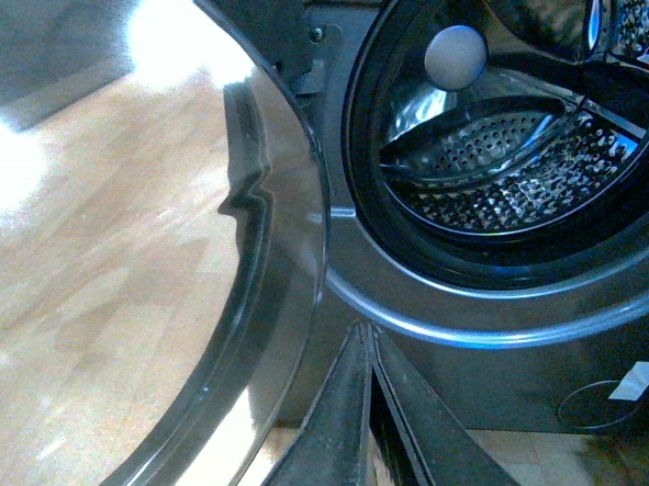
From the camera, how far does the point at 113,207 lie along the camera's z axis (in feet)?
0.628

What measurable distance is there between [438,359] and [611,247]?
245 millimetres

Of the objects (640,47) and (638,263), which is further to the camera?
(640,47)

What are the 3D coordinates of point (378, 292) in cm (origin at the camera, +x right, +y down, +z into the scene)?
(6.2, 5.8, 50.9)

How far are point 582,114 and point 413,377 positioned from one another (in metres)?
0.850

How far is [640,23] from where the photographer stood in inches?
25.48

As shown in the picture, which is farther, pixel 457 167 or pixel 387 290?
pixel 457 167

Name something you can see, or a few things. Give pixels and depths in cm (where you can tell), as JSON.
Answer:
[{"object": "washing machine", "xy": [492, 350], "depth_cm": 57.5}, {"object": "door glass", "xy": [109, 262]}]

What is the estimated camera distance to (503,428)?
2.136 feet

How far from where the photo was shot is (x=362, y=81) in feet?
1.260

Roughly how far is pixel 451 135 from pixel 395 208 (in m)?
0.436

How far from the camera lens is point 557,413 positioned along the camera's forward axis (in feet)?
2.040

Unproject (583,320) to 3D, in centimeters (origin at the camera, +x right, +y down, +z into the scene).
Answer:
(30.4, 9.2, 51.3)

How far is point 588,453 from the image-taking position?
643 millimetres

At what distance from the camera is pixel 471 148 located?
0.842 meters

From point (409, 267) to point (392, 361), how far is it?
425 millimetres

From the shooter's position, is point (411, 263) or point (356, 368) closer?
point (356, 368)

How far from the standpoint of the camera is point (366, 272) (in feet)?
1.635
